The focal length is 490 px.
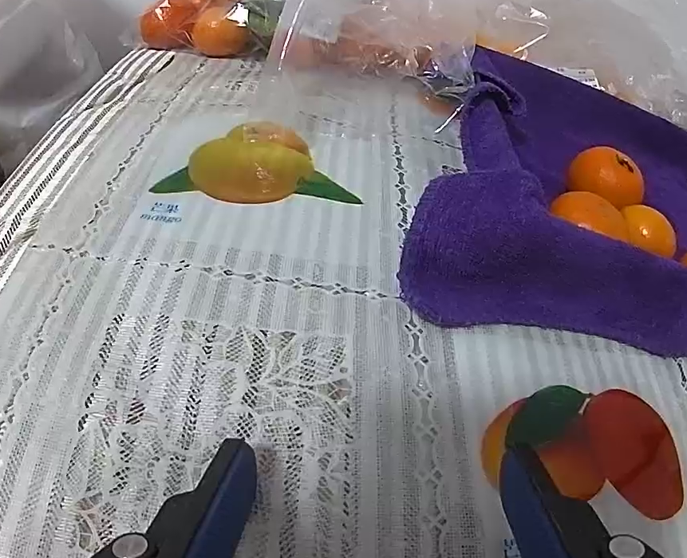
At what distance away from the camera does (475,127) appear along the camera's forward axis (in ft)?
0.693

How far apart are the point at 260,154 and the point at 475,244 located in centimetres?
11.2

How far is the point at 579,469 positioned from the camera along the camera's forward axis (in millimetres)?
133

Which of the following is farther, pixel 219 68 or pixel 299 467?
pixel 219 68

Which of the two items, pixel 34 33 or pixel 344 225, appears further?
pixel 34 33

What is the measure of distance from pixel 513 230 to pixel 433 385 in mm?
58

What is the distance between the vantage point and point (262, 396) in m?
0.134

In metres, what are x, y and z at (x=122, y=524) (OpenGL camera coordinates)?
(-0.056, -0.058, -0.101)

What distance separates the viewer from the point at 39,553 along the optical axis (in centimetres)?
8.9

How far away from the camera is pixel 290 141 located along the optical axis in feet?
0.762

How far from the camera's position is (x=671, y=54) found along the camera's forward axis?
345 mm

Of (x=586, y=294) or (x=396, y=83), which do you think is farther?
(x=396, y=83)

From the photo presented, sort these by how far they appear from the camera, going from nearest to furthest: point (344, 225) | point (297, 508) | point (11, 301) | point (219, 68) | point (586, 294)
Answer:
point (297, 508)
point (11, 301)
point (586, 294)
point (344, 225)
point (219, 68)

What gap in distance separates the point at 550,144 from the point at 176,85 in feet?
0.758

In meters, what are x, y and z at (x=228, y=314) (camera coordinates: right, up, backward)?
(-0.036, -0.011, -0.153)

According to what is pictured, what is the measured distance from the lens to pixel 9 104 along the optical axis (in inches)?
12.25

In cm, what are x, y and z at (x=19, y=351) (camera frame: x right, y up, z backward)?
(-10.2, -2.0, -12.8)

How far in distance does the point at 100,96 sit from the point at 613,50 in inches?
15.32

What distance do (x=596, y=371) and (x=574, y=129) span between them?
213 millimetres

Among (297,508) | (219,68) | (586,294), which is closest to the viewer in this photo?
(297,508)

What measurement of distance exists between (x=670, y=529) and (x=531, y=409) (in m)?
0.067

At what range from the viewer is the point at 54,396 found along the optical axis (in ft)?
0.395

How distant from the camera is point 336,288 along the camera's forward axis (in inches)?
6.64
